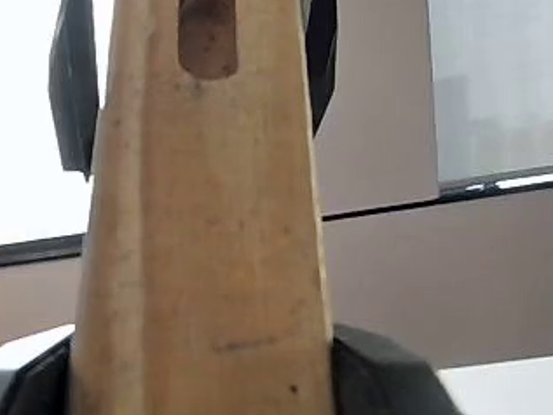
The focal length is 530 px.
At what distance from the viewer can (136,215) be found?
0.090 metres

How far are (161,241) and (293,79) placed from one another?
0.140ft

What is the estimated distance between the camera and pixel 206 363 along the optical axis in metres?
0.078

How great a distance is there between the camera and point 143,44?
0.106 meters

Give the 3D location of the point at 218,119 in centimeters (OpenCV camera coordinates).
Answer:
(-1.1, -1.6, 10.1)

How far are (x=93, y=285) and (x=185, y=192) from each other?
0.074 ft

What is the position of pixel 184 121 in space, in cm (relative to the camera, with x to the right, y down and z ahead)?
(-1.7, -1.5, 10.0)

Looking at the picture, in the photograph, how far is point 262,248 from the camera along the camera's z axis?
0.295ft

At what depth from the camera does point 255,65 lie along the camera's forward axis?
10.8 cm

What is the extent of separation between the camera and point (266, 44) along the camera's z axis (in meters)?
0.111

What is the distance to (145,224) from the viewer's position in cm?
8.9

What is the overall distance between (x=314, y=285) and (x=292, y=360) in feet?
0.046

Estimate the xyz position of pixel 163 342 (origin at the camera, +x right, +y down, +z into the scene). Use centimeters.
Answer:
(-1.7, 2.1, 7.8)

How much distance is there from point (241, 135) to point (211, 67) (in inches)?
0.63

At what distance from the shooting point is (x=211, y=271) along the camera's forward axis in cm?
8.6

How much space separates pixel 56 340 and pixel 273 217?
0.042 metres

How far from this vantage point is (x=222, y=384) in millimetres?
76
